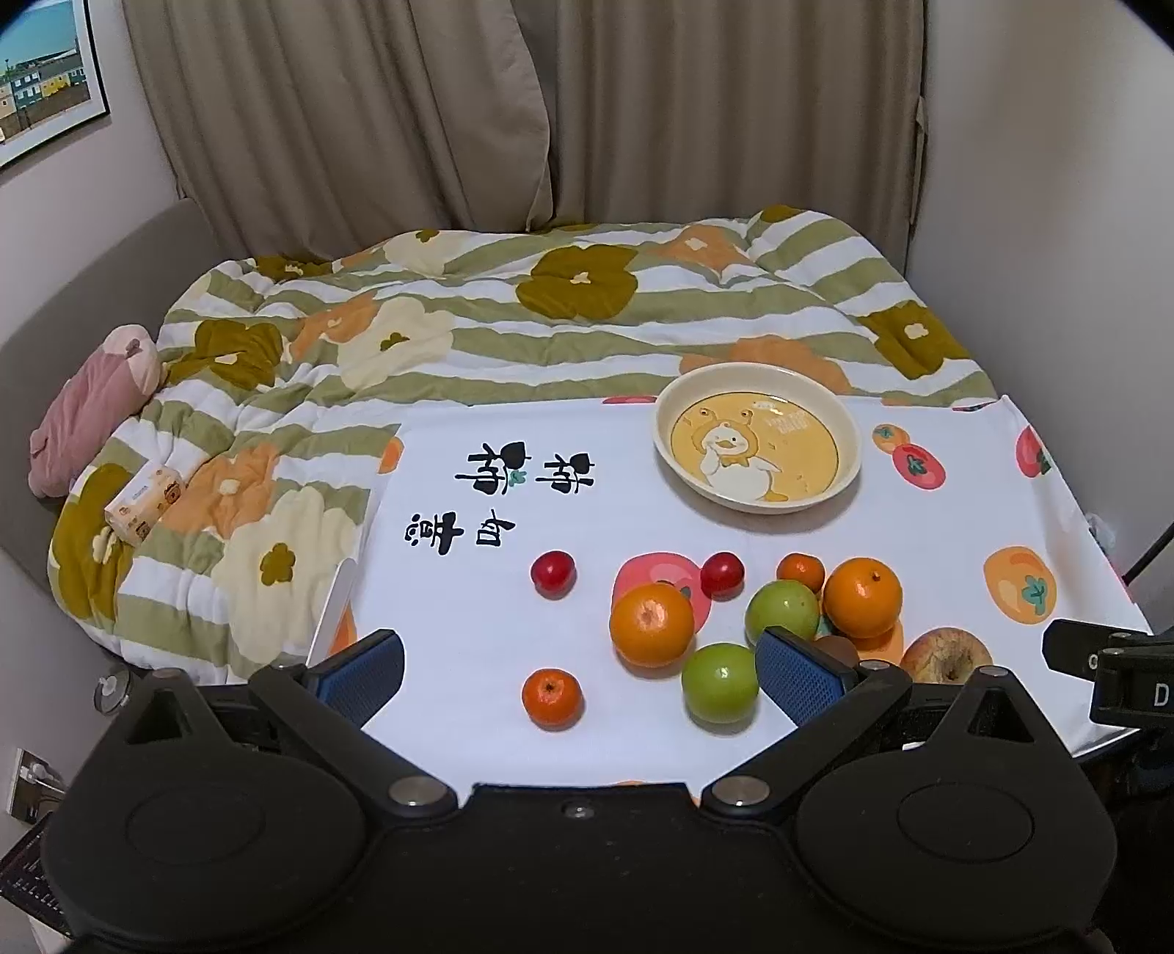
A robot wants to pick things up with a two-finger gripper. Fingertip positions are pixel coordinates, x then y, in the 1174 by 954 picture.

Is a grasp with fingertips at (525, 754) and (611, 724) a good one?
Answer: No

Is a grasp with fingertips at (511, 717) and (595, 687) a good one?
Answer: Yes

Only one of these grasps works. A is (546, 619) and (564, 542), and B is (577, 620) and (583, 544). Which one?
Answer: A

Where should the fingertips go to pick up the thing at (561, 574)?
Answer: [[521, 586], [588, 570]]

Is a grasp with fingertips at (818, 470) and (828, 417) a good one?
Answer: No

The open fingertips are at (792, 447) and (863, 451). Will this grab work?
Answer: Yes

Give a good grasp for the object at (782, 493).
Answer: [[783, 440], [864, 454]]

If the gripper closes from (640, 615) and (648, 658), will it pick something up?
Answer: No

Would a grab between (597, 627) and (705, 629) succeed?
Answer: Yes

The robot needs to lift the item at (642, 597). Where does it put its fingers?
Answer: [[596, 633], [706, 636]]

